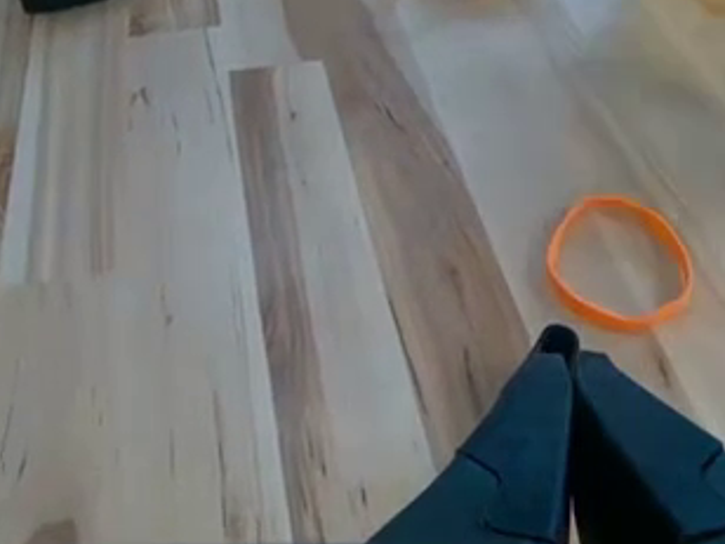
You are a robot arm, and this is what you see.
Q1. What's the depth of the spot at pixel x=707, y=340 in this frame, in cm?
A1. roughly 25.4 centimetres

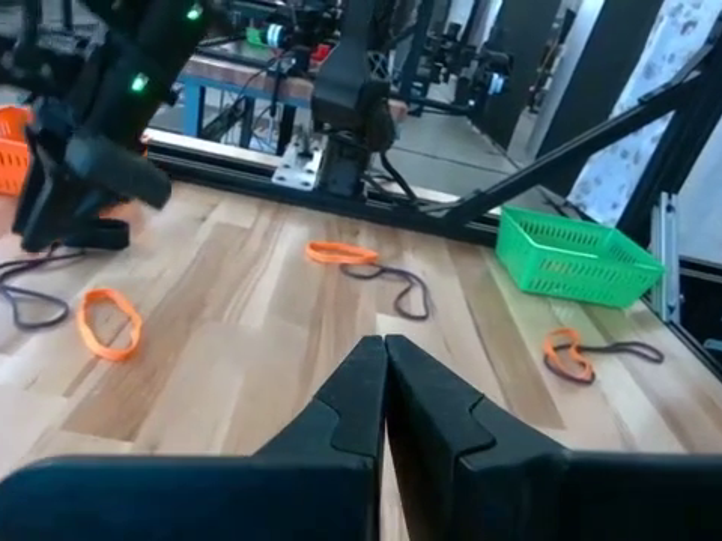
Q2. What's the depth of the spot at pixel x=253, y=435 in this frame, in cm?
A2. roughly 26.8 centimetres

